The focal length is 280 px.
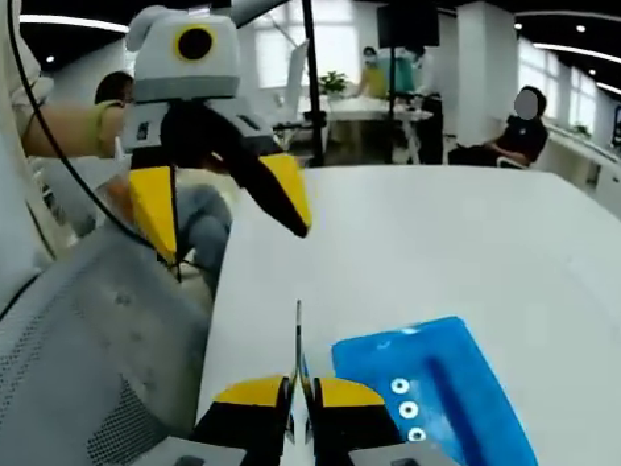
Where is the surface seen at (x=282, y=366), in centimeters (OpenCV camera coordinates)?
(-2.6, 12.7, 24.4)

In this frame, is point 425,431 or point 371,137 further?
point 371,137

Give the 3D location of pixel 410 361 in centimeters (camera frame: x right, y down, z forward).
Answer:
(9.5, 11.8, 22.9)

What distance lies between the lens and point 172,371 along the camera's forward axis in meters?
0.229

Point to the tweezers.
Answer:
(297,345)

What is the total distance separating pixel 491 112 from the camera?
9.527 feet

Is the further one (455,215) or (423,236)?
(455,215)

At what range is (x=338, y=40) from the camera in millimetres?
3399

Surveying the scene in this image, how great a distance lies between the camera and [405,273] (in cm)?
35.5

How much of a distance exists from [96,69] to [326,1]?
4.124 m

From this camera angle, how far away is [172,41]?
0.413 feet

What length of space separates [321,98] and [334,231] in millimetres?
2755

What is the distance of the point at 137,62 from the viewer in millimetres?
125

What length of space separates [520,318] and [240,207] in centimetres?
51.5

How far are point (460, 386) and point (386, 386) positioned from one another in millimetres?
69

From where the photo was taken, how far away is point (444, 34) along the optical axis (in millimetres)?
3278

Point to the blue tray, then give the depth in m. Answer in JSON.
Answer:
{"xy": [466, 392], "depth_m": 0.183}

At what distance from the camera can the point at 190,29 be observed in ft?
0.413

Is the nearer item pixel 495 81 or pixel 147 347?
pixel 147 347
